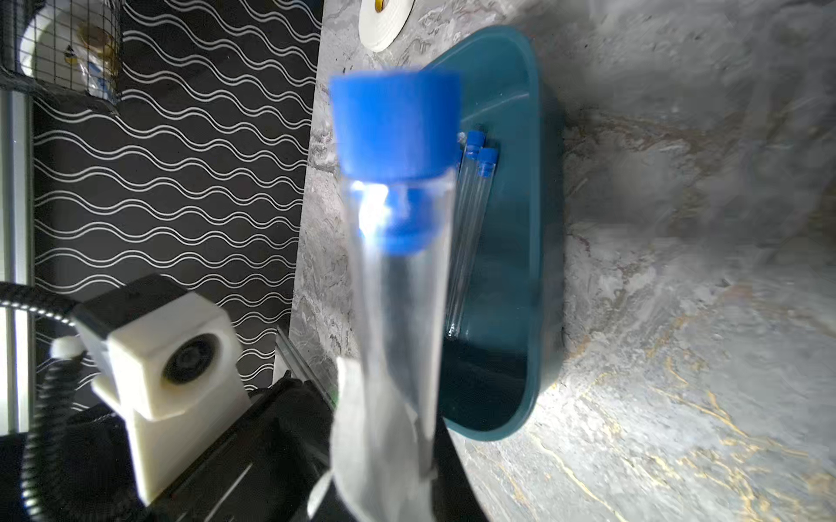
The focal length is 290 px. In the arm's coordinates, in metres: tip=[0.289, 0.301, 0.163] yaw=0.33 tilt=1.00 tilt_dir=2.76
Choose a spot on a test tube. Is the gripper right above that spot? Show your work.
Test tube: at (477, 194)
Going straight down, the gripper lands at: (536, 375)
Error right in the picture: about -0.076 m
Error up in the picture: about 0.120 m
Picture right, in the arm's axes = (cos(yaw), sin(yaw)) = (cos(0.33), sin(0.33)) = (0.946, 0.324)
Picture up, in the arm's axes = (-sin(yaw), cos(yaw)) = (-0.324, 0.946)
Move = error right * picture right + error up * picture up = -0.076 * (0.946, 0.324) + 0.120 * (-0.324, 0.946) = (-0.111, 0.089) m
Goal = tip + move = (0.289, 0.301) + (-0.111, 0.089) = (0.178, 0.390) m
Length of the move = sqrt((-0.111)^2 + 0.089^2) = 0.142 m
Lined up (within 0.02 m)? 0.142 >= 0.02, so no
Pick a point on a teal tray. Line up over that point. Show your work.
Teal tray: at (500, 363)
Going straight down, the gripper lands at: (536, 375)
Error right in the picture: about -0.063 m
Error up in the picture: about -0.013 m (as if seen from straight overhead; perspective puts the point's pixel above the landing spot)
Picture right, in the arm's axes = (cos(yaw), sin(yaw)) = (cos(0.33), sin(0.33)) = (0.946, 0.324)
Picture up, in the arm's axes = (-sin(yaw), cos(yaw)) = (-0.324, 0.946)
Move = error right * picture right + error up * picture up = -0.063 * (0.946, 0.324) + (-0.013) * (-0.324, 0.946) = (-0.055, -0.033) m
Goal = tip + move = (0.289, 0.301) + (-0.055, -0.033) = (0.234, 0.268) m
Length of the move = sqrt((-0.055)^2 + (-0.033)^2) = 0.064 m
Lined up before the move (within 0.02 m)? 0.064 >= 0.02, so no
